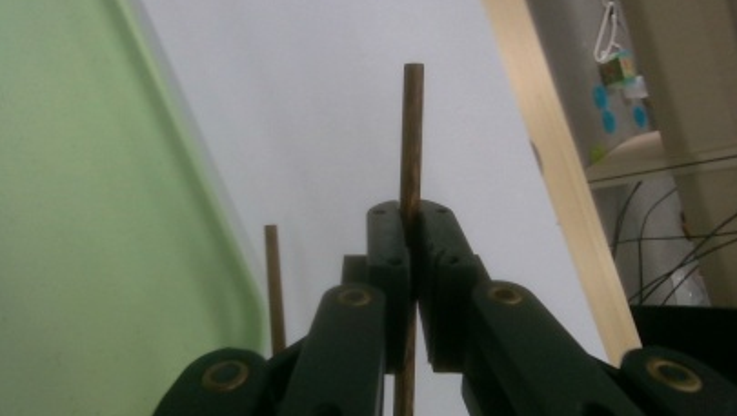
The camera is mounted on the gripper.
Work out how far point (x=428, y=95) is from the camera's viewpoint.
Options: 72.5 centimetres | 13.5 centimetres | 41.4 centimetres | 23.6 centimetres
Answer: 23.6 centimetres
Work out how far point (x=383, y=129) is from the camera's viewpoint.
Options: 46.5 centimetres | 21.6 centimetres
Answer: 21.6 centimetres
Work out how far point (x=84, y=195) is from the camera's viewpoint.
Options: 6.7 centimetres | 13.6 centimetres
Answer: 13.6 centimetres
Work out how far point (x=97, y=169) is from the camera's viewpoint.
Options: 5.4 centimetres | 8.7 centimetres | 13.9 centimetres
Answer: 13.9 centimetres
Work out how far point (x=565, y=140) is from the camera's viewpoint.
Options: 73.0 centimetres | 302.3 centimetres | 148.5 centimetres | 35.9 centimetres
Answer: 35.9 centimetres
